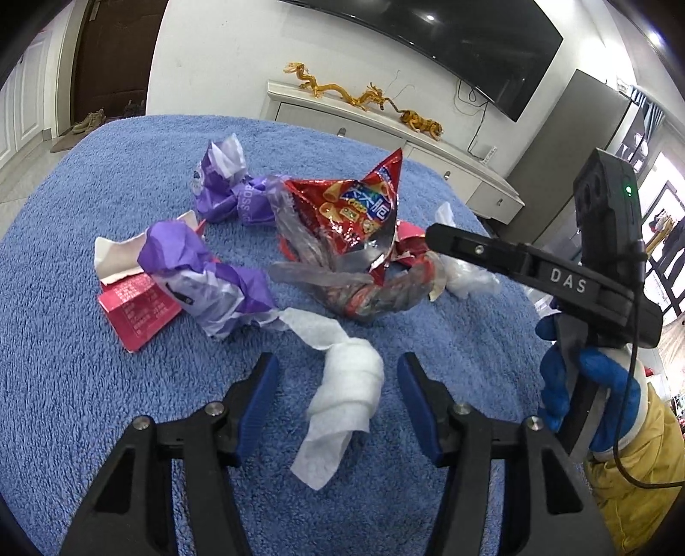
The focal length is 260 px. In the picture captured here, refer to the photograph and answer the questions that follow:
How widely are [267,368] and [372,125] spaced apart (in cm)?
111.0

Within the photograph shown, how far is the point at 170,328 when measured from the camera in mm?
115

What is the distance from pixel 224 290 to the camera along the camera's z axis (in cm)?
9.7

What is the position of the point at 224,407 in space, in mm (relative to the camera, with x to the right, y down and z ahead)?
(-38, 40, 75)

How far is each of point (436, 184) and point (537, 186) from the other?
1771mm

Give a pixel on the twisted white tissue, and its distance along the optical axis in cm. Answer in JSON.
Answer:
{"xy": [346, 385], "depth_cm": 10.2}

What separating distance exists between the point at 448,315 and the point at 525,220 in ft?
6.439

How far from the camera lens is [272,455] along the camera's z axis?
9.8 cm

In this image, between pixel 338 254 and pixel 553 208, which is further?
pixel 553 208

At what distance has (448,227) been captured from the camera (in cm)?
15.2

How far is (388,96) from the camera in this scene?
1.069 metres

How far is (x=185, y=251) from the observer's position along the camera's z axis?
0.287 feet

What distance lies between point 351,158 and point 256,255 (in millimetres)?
225

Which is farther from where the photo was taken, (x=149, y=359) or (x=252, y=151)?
(x=252, y=151)

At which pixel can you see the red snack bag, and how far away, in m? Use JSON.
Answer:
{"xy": [355, 210], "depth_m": 0.171}

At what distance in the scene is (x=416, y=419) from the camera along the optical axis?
0.087 metres

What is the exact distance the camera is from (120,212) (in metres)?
0.142

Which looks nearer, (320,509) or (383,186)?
(320,509)

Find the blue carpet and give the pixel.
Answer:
(77, 385)

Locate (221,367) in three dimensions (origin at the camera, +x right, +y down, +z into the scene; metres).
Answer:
(-0.057, 0.039, 0.115)
